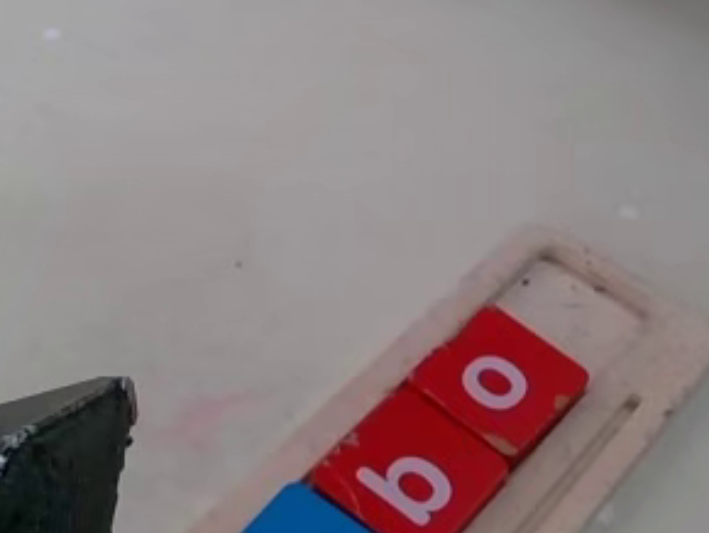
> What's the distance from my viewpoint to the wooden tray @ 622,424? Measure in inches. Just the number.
8.4
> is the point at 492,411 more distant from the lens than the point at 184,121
no
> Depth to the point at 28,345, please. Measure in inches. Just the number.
8.7
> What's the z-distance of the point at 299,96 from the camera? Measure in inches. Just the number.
11.2
